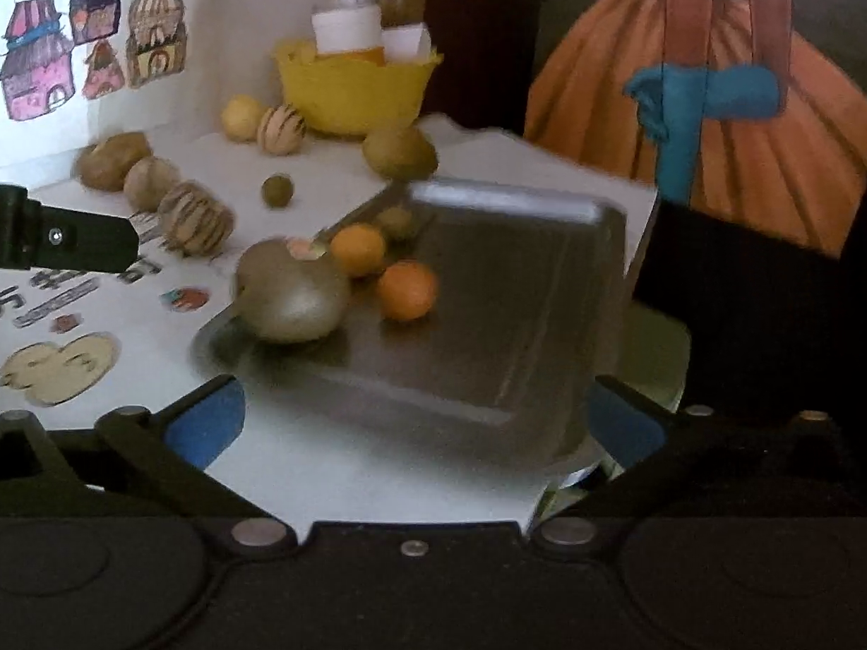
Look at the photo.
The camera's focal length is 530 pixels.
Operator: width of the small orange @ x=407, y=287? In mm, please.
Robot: Probably around 35 mm.
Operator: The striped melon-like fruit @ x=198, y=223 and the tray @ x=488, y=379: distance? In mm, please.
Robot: Straight line: 210 mm.
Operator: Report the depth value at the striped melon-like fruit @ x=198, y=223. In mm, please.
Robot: Close to 328 mm.
